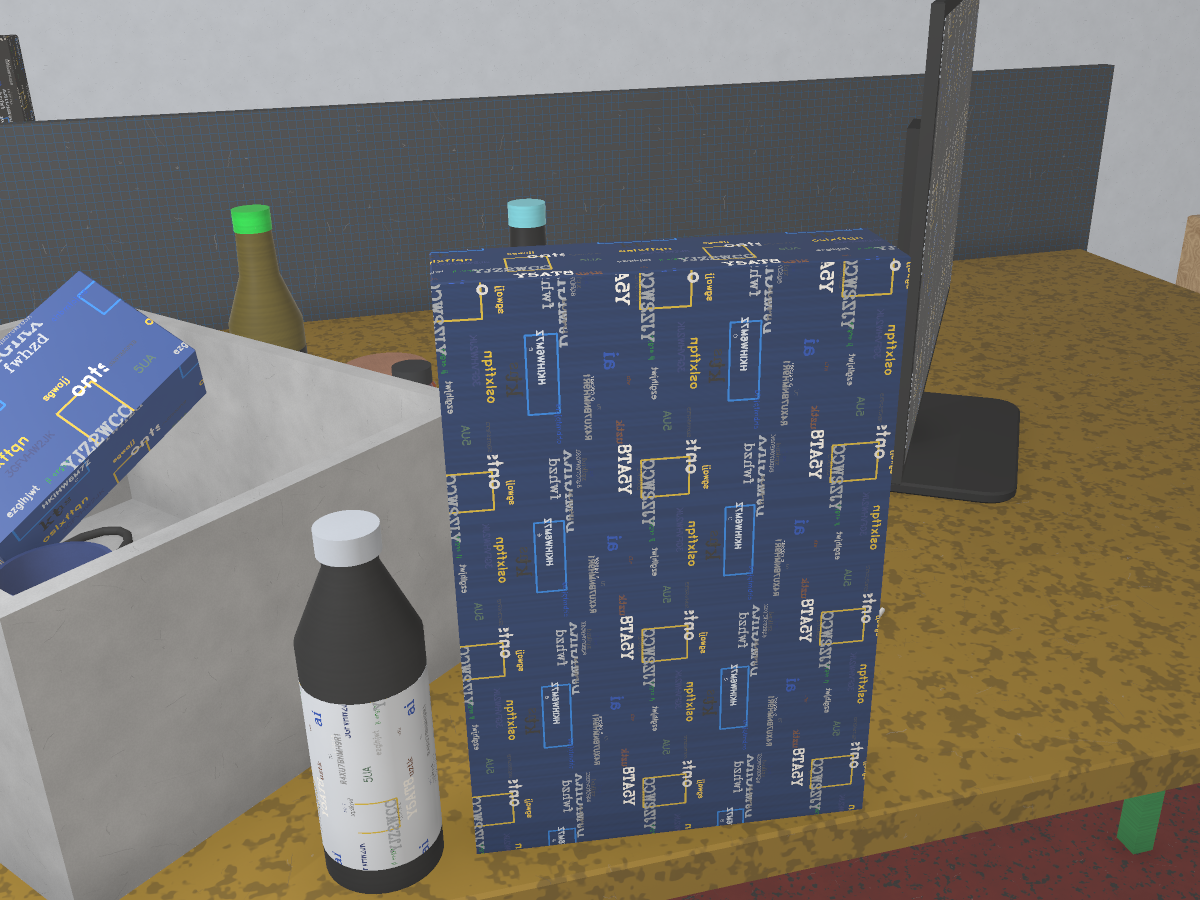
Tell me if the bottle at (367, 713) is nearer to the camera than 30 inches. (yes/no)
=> yes
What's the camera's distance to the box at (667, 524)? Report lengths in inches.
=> 20.9 inches
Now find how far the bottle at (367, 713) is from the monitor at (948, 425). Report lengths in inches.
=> 27.5 inches
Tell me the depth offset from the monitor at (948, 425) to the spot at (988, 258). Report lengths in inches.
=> 22.6 inches
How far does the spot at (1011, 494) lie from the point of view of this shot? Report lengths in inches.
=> 37.1 inches
